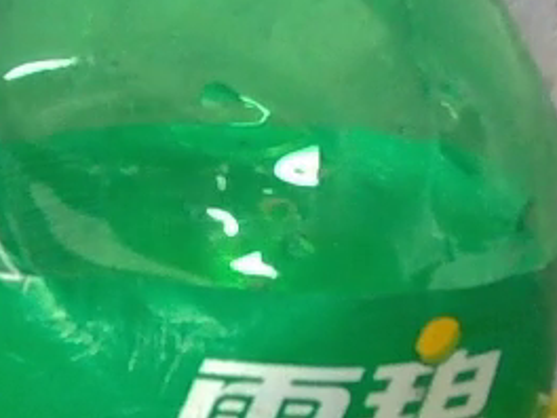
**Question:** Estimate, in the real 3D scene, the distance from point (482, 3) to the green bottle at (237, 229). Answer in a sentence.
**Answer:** The actual distance between point (482, 3) and the green bottle at (237, 229) is close to 32 mm.

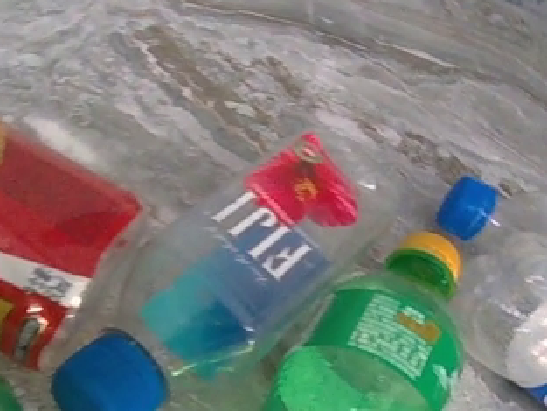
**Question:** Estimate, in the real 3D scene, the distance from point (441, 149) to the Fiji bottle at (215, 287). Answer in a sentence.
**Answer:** The actual distance between point (441, 149) and the Fiji bottle at (215, 287) is close to 234 mm.

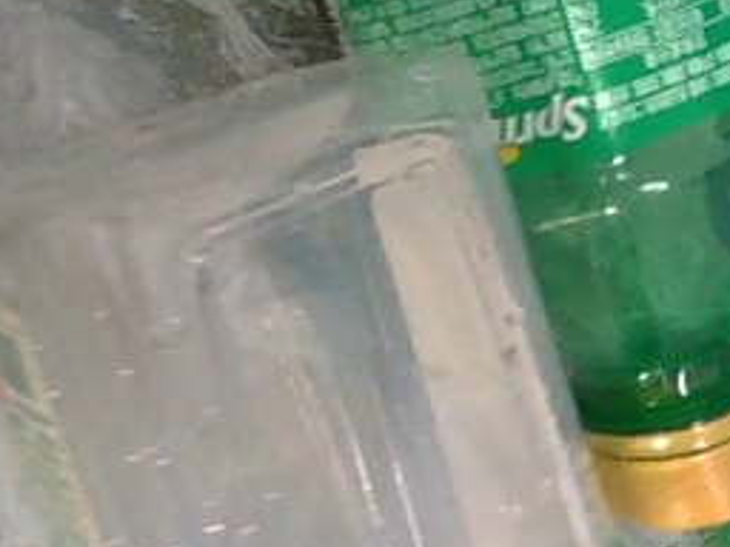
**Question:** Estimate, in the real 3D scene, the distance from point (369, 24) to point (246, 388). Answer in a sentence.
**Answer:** The actual distance between point (369, 24) and point (246, 388) is close to 53 mm.

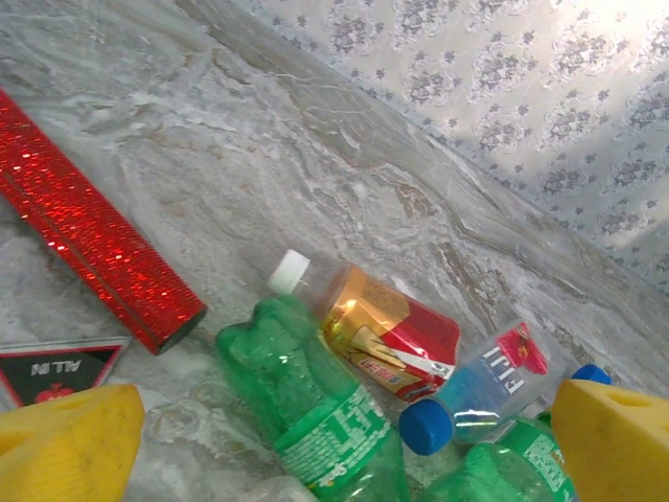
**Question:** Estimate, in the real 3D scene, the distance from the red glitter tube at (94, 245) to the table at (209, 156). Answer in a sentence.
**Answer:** The actual distance between the red glitter tube at (94, 245) and the table at (209, 156) is close to 141 mm.

